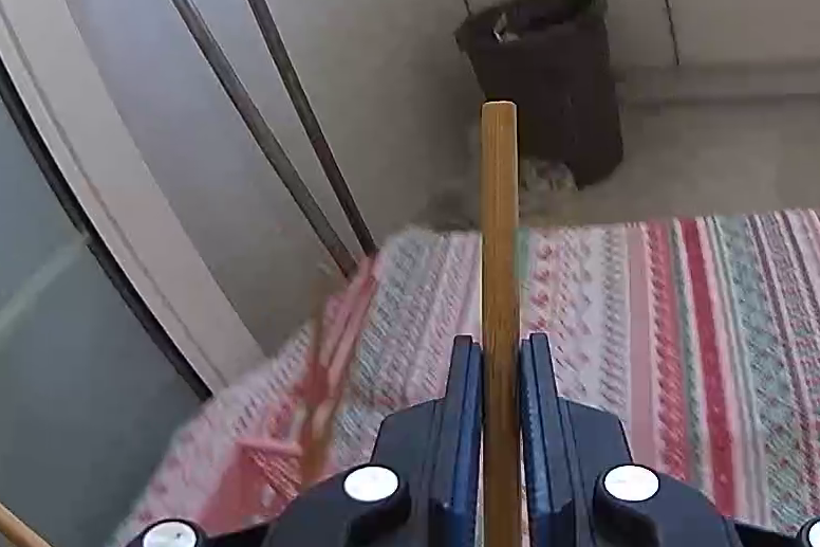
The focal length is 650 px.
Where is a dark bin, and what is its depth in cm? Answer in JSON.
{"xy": [539, 46], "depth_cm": 96.8}
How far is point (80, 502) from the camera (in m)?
0.43
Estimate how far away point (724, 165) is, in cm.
107.9
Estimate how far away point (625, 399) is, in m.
0.42
